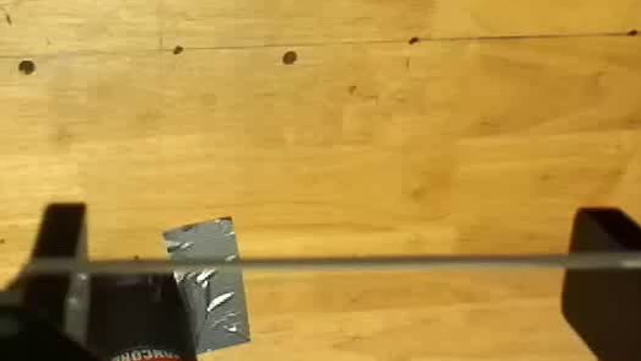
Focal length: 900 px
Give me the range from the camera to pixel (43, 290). 0.125 m
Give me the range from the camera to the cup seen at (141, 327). 0.587 m
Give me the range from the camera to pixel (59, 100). 0.534 m
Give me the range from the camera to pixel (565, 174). 0.676 m
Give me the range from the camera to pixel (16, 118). 0.533 m
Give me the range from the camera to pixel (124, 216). 0.600 m
